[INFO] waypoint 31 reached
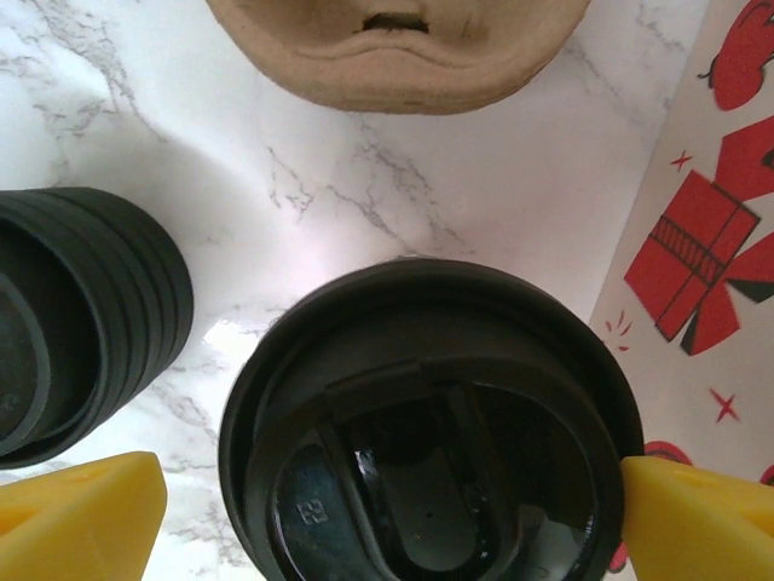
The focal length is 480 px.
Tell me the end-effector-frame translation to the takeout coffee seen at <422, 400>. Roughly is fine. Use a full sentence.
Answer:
My fingers reach the takeout coffee seen at <422, 400> once I move 1 cm right, 2 cm up and 1 cm back.
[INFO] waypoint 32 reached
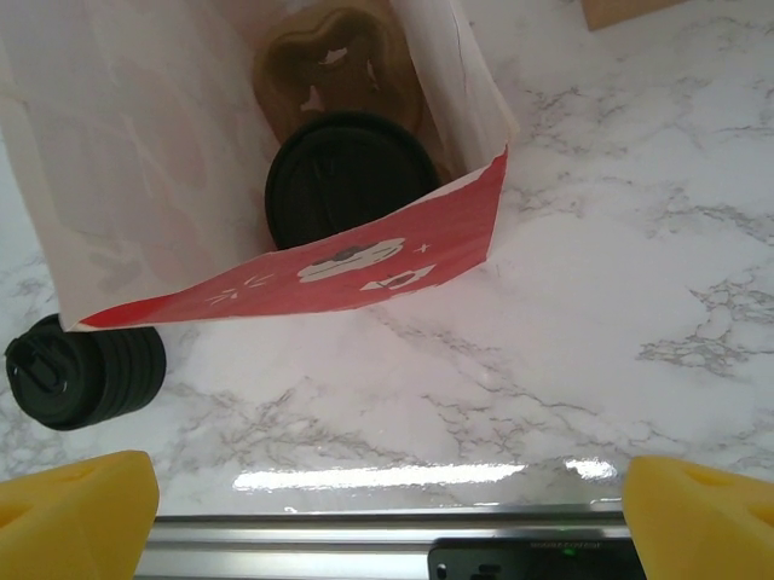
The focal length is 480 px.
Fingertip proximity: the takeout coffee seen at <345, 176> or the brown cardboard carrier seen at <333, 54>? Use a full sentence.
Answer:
The hand is nearer to either the takeout coffee seen at <345, 176> or the brown cardboard carrier seen at <333, 54>, and that one is the takeout coffee.
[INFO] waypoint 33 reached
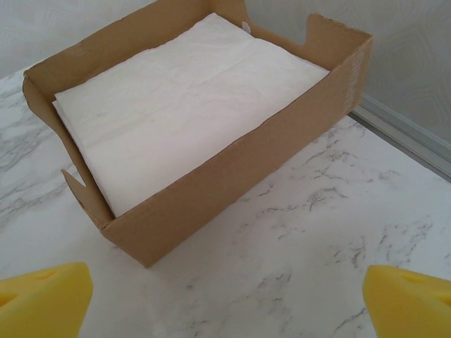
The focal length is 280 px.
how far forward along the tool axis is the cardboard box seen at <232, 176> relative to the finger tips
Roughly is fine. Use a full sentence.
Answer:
Projected onto the approach axis, the distance from the fingertips to the cardboard box seen at <232, 176> comes to 8 cm.
